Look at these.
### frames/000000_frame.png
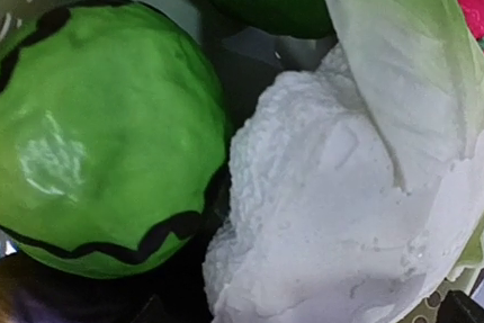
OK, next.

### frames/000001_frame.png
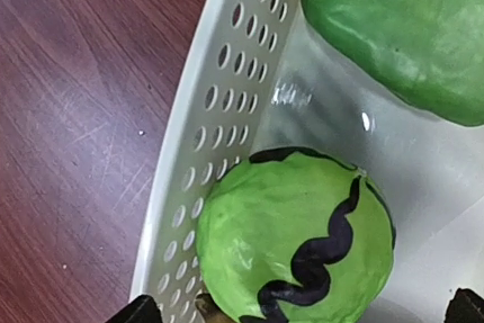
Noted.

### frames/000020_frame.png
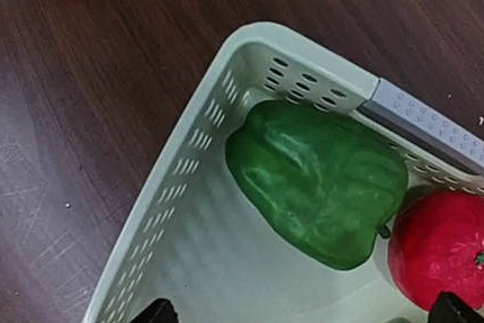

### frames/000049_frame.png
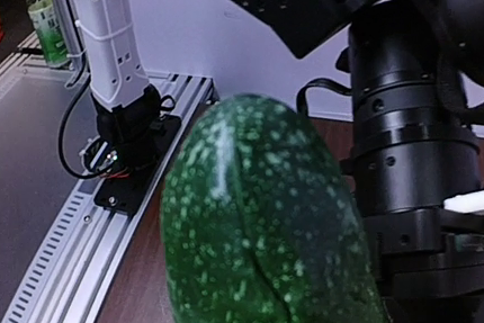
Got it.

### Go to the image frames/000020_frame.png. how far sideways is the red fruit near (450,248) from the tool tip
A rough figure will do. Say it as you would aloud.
Right seventy-seven millimetres.

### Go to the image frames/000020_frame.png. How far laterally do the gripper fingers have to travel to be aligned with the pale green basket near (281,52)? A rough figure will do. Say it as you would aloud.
Left eight millimetres.

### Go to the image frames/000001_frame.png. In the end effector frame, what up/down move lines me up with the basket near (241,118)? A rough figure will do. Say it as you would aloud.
Up nineteen millimetres.

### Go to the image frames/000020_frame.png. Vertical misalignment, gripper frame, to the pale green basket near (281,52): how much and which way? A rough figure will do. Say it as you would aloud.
Up forty-seven millimetres.

